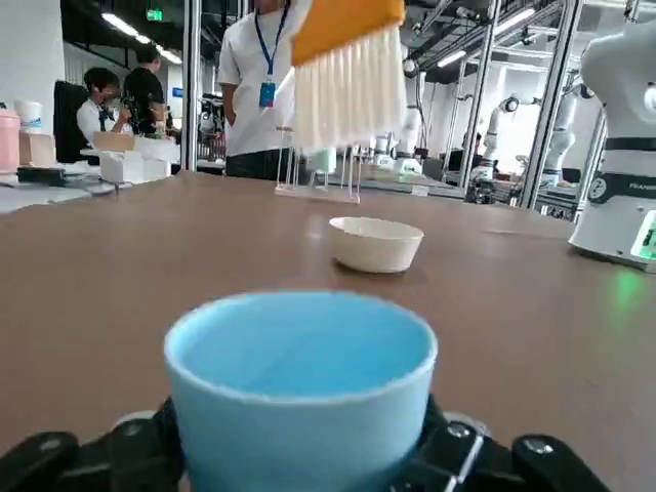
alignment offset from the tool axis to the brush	2.1 cm right, 18.1 cm up
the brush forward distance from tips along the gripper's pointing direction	21.2 cm
